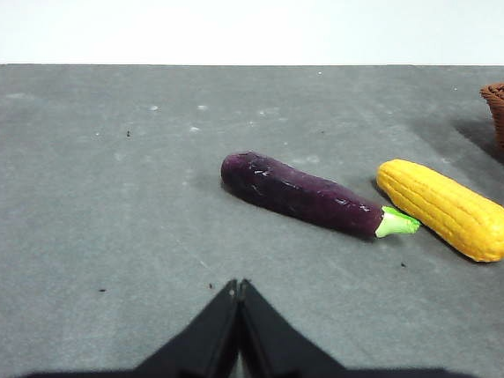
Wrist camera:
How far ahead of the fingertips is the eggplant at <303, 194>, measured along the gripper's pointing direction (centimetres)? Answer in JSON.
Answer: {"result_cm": 19.7}
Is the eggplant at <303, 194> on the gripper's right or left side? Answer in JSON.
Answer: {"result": "right"}
